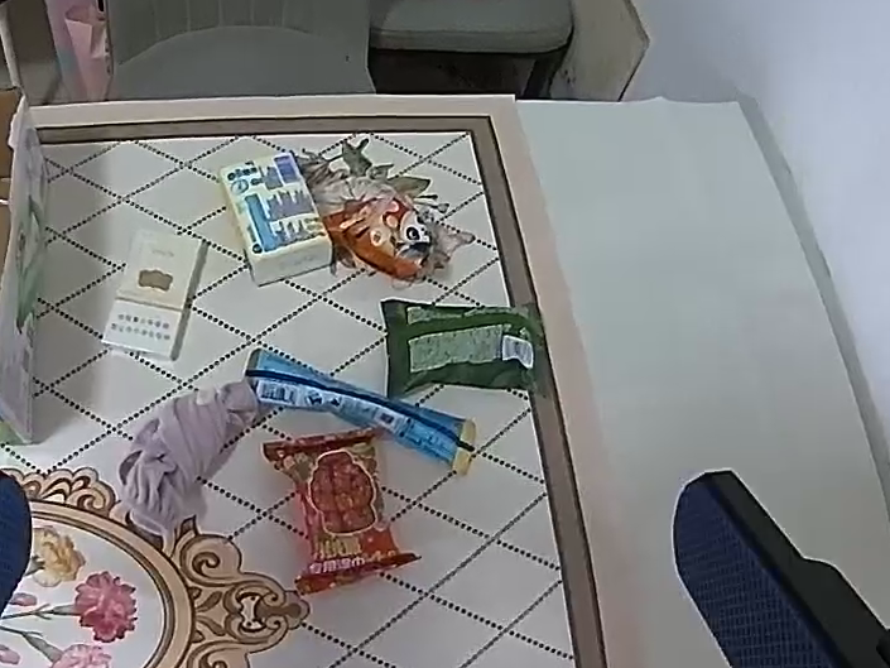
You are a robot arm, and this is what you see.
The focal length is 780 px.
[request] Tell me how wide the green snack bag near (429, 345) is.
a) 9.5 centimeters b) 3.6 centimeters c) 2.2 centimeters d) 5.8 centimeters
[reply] d
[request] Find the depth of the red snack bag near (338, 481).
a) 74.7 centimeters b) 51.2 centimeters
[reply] b
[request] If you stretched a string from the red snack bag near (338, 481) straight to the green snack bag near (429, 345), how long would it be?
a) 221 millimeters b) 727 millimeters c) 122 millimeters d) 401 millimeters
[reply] c
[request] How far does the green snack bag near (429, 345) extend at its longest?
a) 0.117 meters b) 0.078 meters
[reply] a
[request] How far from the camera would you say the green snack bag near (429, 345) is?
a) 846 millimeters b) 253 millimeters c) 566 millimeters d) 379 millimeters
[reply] c
